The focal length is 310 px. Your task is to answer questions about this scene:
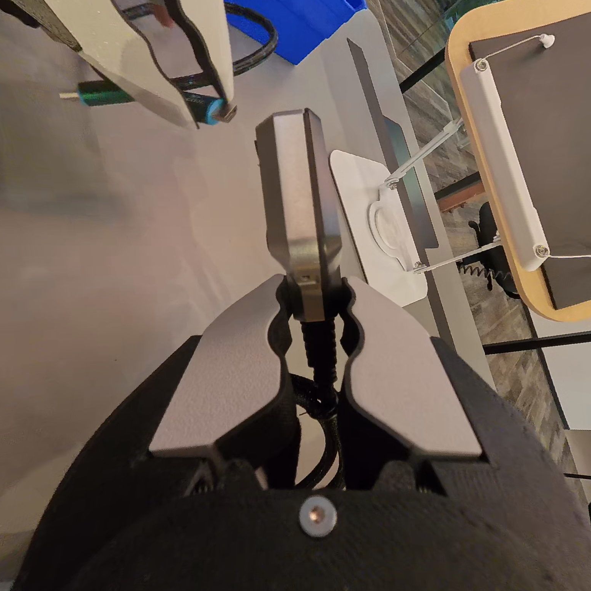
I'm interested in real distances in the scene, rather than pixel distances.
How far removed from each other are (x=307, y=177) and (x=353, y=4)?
15.83 inches

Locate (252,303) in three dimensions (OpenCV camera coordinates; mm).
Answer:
(-14, 3, 108)

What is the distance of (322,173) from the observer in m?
0.078

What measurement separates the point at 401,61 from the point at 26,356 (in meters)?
3.800

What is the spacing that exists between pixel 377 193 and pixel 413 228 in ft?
0.362

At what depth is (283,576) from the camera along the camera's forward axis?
4.2 centimetres

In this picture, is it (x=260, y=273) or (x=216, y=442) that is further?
(x=260, y=273)

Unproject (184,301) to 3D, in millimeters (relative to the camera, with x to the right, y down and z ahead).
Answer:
(-78, 5, 227)

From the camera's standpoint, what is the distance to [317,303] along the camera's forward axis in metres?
0.107

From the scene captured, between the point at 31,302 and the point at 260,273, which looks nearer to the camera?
the point at 31,302

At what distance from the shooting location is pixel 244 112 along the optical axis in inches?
12.64

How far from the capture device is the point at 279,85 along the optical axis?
373 millimetres

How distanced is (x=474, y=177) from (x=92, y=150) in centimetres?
205.1

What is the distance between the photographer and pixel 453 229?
277.1 cm

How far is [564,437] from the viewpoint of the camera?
3626 mm

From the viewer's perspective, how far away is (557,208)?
0.292 m
